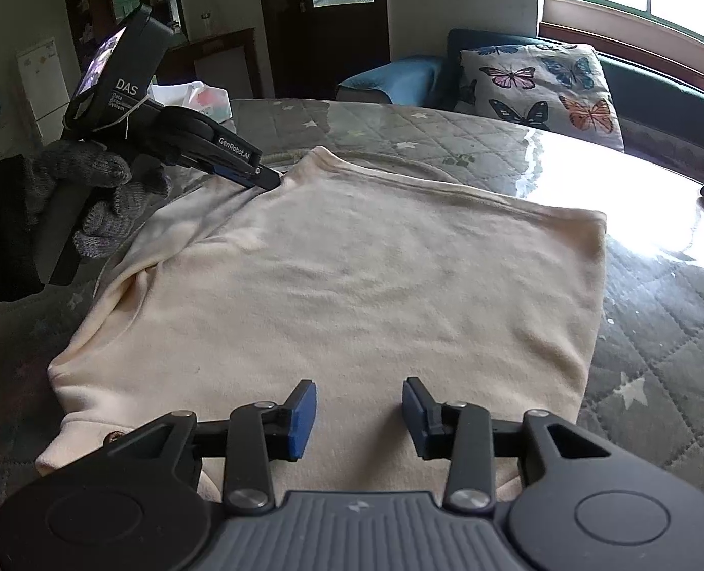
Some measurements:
Operator: What is the depth separation between pixel 662,284 and pixel 547,95, the farther of the two? A rough figure will do.
Robot: 93 cm
Operator: What is the depth separation between pixel 251,444 and pixel 344,474, the farther of the two? A rough figure will do.
Robot: 6 cm
Operator: What is the depth separation between pixel 230,160 and pixel 185,71, the farther of the two? A rough figure will do.
Robot: 211 cm
Operator: Depth to pixel 337,58, please. A rough figure will do.
Robot: 209 cm
Operator: How far apart are pixel 344,474 and pixel 185,71 in real space, point to point? A rough figure will do.
Robot: 308 cm
